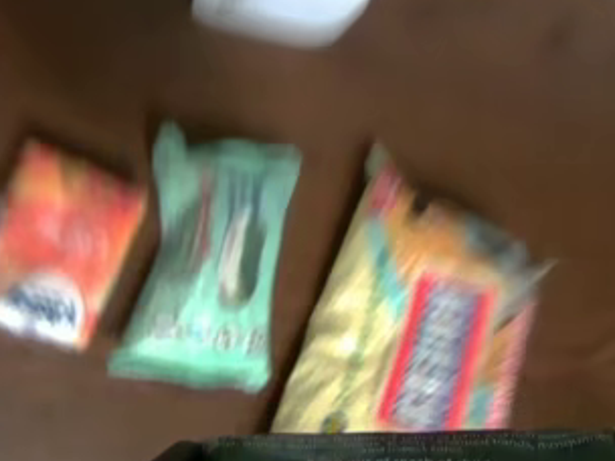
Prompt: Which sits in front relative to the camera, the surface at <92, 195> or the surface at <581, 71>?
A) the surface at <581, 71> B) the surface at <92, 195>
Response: B) the surface at <92, 195>

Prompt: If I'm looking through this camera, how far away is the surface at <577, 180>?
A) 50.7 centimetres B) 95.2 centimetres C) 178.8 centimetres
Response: A) 50.7 centimetres

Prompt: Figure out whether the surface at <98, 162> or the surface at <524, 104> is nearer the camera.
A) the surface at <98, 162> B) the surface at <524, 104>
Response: A) the surface at <98, 162>

